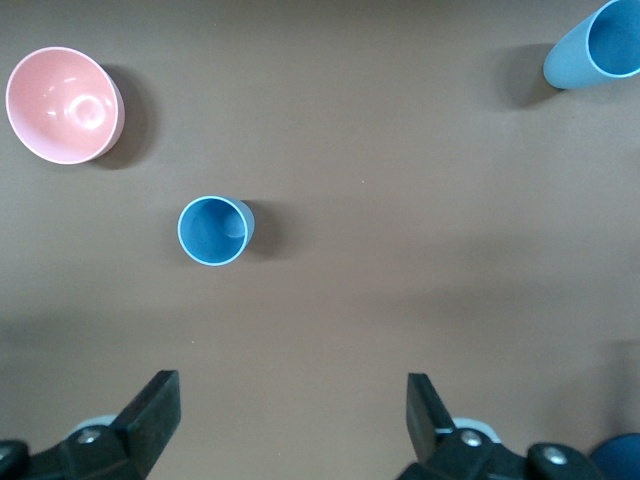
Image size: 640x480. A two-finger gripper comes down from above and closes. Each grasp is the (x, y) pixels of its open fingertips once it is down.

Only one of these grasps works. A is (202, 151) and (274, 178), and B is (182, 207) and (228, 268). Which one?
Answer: B

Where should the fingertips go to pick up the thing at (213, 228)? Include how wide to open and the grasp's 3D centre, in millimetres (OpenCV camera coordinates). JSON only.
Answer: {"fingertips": [[212, 191], [245, 254]], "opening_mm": 90, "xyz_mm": [-120, -24, 499]}

